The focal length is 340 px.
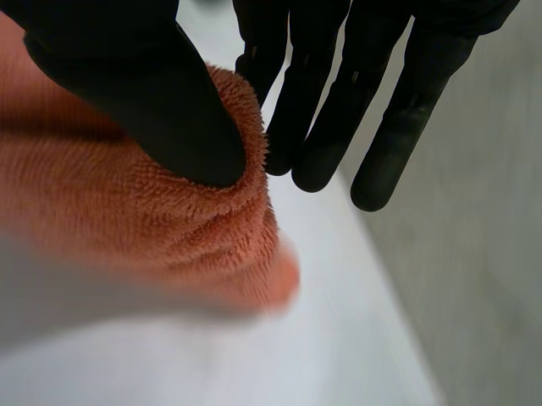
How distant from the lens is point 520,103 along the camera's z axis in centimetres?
54.0

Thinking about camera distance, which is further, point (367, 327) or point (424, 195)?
point (424, 195)

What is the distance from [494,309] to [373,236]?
0.748 feet

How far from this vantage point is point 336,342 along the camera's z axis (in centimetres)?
33.6

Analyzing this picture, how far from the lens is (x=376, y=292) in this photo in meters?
0.518

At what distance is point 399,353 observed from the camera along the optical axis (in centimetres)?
47.4

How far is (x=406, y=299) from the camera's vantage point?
62.0cm

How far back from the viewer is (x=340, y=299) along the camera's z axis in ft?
1.278

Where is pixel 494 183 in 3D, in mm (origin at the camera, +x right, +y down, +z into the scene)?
(379, -29, 555)

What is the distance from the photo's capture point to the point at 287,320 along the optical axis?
285mm

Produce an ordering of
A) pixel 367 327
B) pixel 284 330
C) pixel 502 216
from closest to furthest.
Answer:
1. pixel 284 330
2. pixel 367 327
3. pixel 502 216

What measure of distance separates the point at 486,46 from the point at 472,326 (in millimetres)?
483

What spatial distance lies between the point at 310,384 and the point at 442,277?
1.389 feet

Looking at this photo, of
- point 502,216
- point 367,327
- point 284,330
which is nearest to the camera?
point 284,330

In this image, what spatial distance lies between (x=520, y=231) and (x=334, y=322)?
393 mm

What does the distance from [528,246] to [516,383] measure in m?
0.221

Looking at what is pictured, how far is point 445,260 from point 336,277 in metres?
0.291

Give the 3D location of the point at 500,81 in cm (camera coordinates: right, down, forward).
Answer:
(39.1, -20.0, 55.5)

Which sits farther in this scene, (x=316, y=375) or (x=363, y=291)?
(x=363, y=291)

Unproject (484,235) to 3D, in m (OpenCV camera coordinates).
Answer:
(0.367, 0.060, 0.560)

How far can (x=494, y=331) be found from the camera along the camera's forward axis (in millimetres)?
549

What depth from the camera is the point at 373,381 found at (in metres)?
0.366

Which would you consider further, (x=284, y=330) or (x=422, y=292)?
(x=422, y=292)
